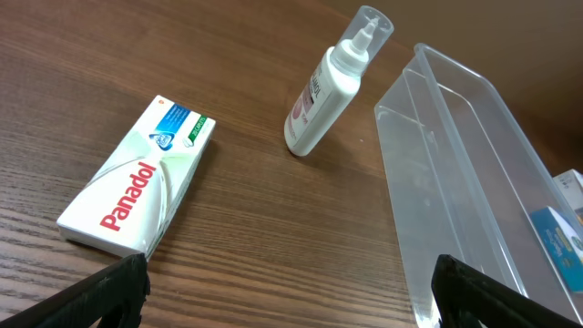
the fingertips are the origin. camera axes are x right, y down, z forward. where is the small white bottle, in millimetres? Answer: 32, -93, 140
